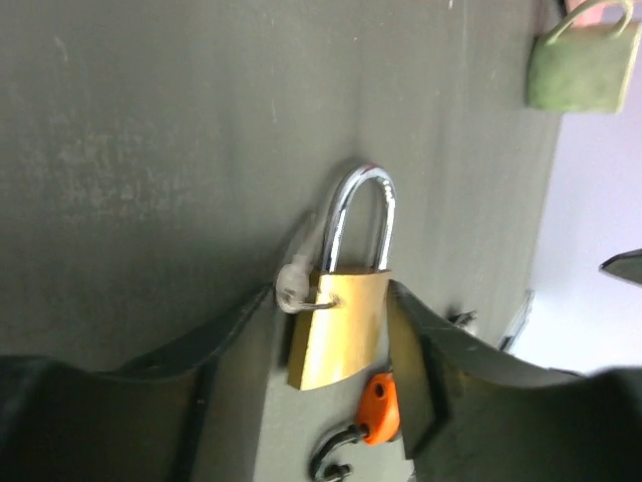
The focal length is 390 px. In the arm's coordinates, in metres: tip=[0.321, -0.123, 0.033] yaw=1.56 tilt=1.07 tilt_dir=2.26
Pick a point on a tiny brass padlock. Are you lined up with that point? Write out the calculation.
Tiny brass padlock: pixel (335, 338)
Going straight down, the gripper lands at: (308, 286)
Gap right in the image ≈ 0.013 m
Gap up in the image ≈ -0.028 m
Image right, in the arm's axes = (cos(yaw), sin(yaw)) = (cos(1.56), sin(1.56)) = (0.011, 1.000)
Image up, in the arm's axes = (-sin(yaw), cos(yaw)) = (-1.000, 0.011)
Move = gap right · image right + gap up · image up = 0.013 · (0.011, 1.000) + (-0.028) · (-1.000, 0.011) = (0.028, 0.013) m
Goal = tip + move = (0.321, -0.123) + (0.028, 0.013) = (0.349, -0.110) m
Length of the move = √(0.028² + 0.013²) = 0.031 m
Lined up (within 0.02 m)? 0.031 ≥ 0.02, so no
